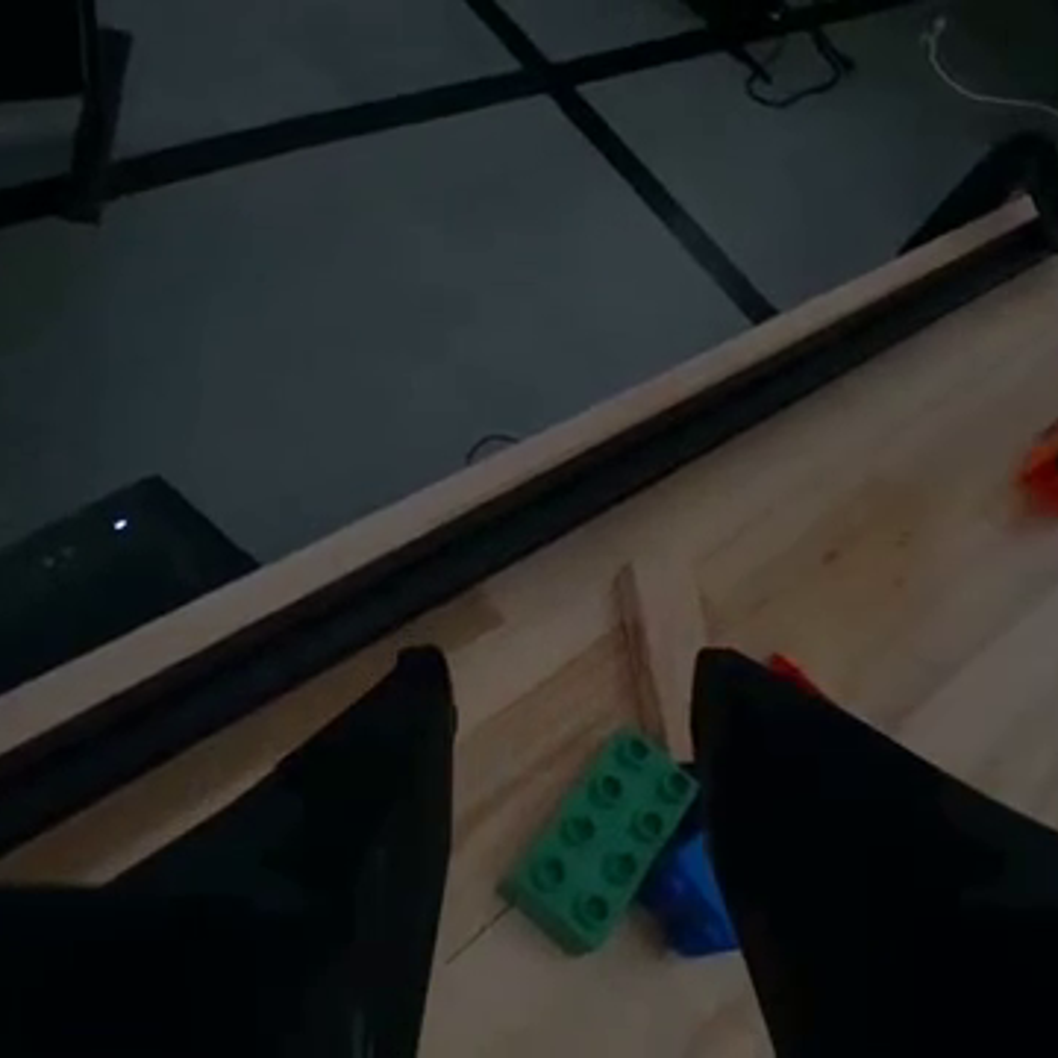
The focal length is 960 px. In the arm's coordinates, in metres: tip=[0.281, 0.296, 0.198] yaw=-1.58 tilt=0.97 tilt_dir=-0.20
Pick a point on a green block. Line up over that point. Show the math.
Green block: pixel (571, 883)
Going straight down, the gripper lands at: (344, 985)
Error right in the picture ≈ 0.060 m
Error up in the picture ≈ 0.027 m
Picture right, in the arm's axes = (cos(yaw), sin(yaw)) = (cos(-1.58), sin(-1.58)) = (-0.009, -1.000)
Picture up, in the arm's axes = (-sin(yaw), cos(yaw)) = (1.000, -0.009)
Move = error right × picture right + error up × picture up = 0.060 × (-0.009, -1.000) + 0.027 × (1.000, -0.009) = (0.026, -0.060) m
Goal = tip + move = (0.281, 0.296) + (0.026, -0.060) = (0.307, 0.236) m
Distance to move = √(0.026² + (-0.060)²) = 0.065 m
Lined up before the move (within 0.02 m)? 0.065 ≥ 0.02, so no
